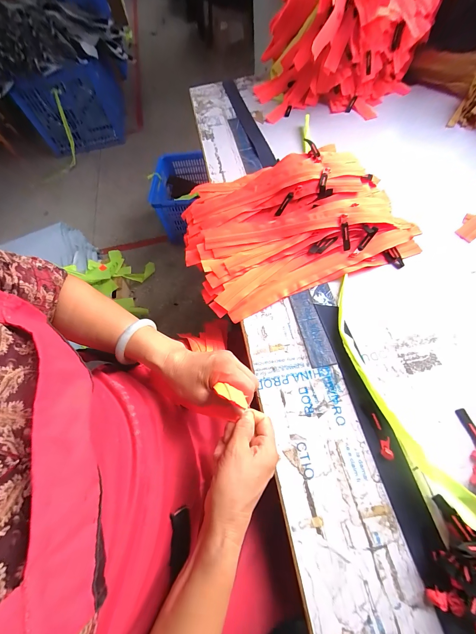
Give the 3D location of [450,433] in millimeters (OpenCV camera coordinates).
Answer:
(278, 152, 316)

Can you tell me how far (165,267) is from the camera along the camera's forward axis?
1478mm

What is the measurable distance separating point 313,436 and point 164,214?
132.7cm

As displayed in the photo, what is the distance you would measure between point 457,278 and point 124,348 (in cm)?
55.0

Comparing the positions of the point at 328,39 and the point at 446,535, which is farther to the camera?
the point at 328,39

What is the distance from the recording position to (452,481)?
0.280m

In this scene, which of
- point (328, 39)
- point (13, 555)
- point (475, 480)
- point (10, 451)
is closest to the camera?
point (13, 555)

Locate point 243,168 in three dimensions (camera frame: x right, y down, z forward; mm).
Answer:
(13, -368, 598)

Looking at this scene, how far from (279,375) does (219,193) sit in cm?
42.3

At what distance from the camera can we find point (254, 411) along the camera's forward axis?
0.313m

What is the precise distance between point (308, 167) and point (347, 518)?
53.5 centimetres

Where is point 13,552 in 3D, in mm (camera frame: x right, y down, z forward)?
(-125, 132, 135)

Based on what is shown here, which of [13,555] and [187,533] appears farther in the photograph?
[187,533]

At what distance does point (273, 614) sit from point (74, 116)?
2.559 metres

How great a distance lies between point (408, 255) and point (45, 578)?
1.908ft

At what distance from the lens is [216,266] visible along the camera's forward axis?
450 millimetres

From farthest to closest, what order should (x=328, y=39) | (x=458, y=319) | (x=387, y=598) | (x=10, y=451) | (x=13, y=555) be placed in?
(x=328, y=39)
(x=458, y=319)
(x=387, y=598)
(x=10, y=451)
(x=13, y=555)

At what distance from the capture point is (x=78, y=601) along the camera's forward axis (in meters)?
0.142

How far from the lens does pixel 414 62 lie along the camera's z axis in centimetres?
66.8

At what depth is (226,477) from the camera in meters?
0.241

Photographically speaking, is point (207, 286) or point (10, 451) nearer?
point (10, 451)

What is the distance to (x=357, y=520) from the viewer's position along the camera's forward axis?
0.285 meters

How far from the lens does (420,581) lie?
0.259m
